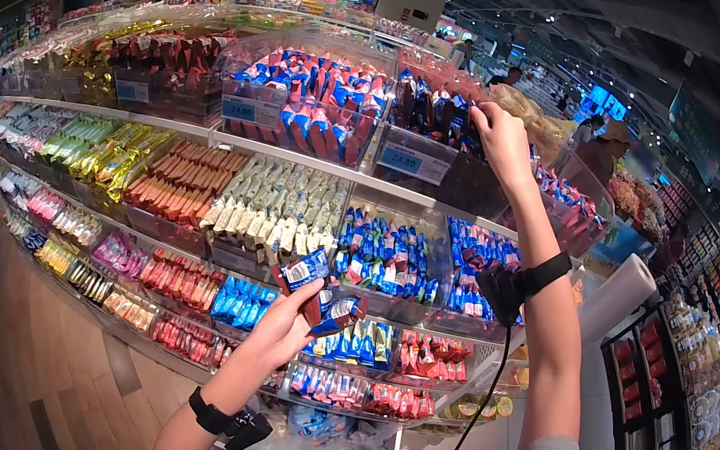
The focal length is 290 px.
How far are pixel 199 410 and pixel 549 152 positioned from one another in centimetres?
90.9

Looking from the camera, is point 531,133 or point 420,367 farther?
point 420,367

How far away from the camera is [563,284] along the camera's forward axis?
24.4 cm

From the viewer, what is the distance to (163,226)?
53.3 centimetres

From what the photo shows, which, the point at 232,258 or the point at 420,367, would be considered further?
the point at 420,367

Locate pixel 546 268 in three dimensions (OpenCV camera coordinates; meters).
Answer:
(0.190, 0.043, 0.249)

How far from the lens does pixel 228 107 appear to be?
1.228ft

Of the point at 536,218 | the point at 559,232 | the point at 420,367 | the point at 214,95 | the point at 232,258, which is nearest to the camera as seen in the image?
the point at 536,218

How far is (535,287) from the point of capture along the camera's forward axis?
0.839 feet

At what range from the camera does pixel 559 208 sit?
41.8 centimetres

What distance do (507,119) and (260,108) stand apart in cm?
32.8

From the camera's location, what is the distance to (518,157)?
286mm

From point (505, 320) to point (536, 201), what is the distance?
138 mm

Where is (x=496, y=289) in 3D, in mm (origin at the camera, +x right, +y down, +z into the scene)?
(148, 69, 285)

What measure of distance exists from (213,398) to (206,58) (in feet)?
1.534

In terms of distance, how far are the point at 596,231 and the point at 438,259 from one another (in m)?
0.408

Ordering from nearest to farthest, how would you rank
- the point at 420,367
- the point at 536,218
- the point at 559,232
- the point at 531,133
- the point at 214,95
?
the point at 536,218 → the point at 214,95 → the point at 559,232 → the point at 531,133 → the point at 420,367

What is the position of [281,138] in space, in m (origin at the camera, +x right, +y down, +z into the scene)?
(-0.117, -0.130, 0.410)

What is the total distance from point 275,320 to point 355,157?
0.249 m

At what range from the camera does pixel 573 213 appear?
1.374 feet

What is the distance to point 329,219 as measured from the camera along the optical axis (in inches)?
22.75

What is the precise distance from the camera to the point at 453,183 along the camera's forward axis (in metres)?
0.425

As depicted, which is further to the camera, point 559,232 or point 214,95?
point 559,232
